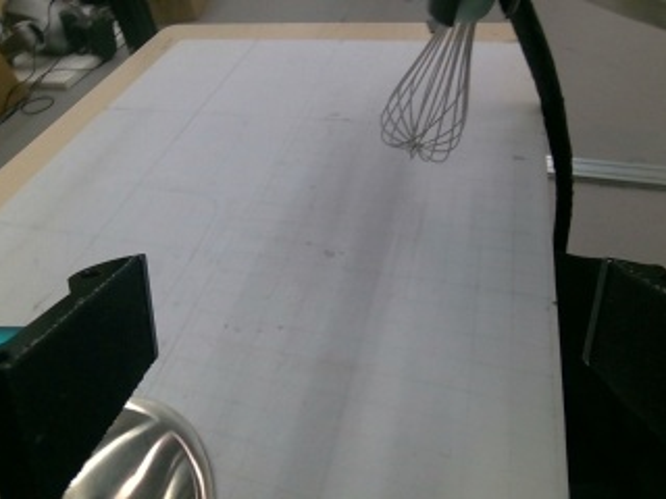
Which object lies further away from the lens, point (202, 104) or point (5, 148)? point (5, 148)
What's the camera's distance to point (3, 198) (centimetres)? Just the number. 44.9
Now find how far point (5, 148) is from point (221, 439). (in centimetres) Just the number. 194.8
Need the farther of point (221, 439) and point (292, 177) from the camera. point (292, 177)
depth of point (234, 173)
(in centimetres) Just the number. 43.6
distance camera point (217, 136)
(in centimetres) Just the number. 48.4
